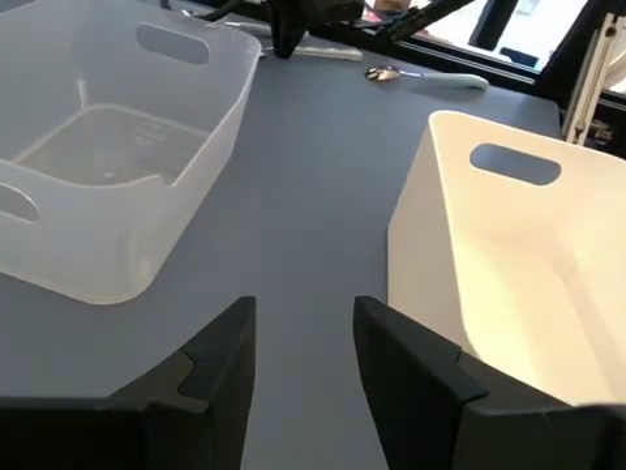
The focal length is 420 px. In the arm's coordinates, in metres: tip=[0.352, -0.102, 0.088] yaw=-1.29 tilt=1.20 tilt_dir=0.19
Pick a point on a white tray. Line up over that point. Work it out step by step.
White tray: at (535, 261)
Spot straight below the gripper: (239, 453)
Error right in the picture ≈ 0.199 m
Error up in the picture ≈ 0.137 m
Picture right, in the arm's axes = (cos(yaw), sin(yaw)) = (cos(-1.29), sin(-1.29)) = (0.277, -0.961)
Picture up, in the arm's axes = (-sin(yaw), cos(yaw)) = (0.961, 0.277)
Move = error right · picture right + error up · picture up = 0.199 · (0.277, -0.961) + 0.137 · (0.961, 0.277) = (0.187, -0.153) m
Goal = tip + move = (0.352, -0.102) + (0.187, -0.153) = (0.539, -0.255) m
Distance to move = √(0.187² + (-0.153)²) = 0.242 m
Lined up before moving (within 0.02 m)? 0.242 ≥ 0.02, so no
